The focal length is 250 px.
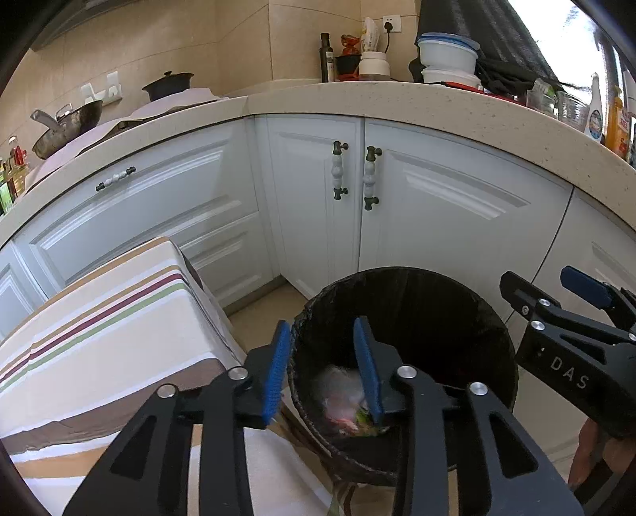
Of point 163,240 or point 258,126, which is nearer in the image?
point 163,240

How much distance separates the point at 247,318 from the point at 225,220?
0.411 meters

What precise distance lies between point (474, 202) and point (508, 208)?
0.175 feet

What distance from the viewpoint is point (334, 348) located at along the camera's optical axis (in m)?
0.343

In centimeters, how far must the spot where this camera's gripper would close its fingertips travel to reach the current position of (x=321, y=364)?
20.8

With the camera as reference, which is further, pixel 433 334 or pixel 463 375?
pixel 433 334

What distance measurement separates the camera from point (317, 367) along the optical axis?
301 millimetres

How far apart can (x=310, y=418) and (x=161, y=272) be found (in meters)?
0.229

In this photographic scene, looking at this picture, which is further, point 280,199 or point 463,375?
point 280,199

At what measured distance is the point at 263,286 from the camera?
971 millimetres

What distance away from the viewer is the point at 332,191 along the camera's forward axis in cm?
50.9

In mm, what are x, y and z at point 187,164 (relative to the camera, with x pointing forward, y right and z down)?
(540, -361, -275)

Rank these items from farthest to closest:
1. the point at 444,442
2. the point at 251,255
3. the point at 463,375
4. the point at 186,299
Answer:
the point at 251,255 > the point at 463,375 > the point at 186,299 > the point at 444,442

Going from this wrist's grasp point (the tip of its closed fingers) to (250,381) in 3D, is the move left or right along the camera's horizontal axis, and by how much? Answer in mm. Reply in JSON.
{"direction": "left", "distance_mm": 23}

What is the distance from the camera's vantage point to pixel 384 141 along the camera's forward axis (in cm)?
35.1

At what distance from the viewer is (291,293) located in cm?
101.5

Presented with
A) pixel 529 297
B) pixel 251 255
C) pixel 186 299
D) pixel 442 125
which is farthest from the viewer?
pixel 251 255

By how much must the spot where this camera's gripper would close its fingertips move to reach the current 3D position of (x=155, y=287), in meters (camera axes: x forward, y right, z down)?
(0.093, -0.183, -0.012)

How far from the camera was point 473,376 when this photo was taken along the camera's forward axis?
274 millimetres

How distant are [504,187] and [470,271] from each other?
150 mm

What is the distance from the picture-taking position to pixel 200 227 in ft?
2.180

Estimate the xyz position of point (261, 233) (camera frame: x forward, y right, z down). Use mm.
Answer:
(836, -212, -116)

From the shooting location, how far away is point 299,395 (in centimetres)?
21.0

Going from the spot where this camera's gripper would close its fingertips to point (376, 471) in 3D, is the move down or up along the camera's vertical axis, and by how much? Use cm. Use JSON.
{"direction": "down", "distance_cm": 13.5}

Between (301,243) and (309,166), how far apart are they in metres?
0.257

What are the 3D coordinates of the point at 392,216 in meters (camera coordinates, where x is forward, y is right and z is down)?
(0.422, 0.127, -0.091)

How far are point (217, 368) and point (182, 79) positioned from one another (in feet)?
3.032
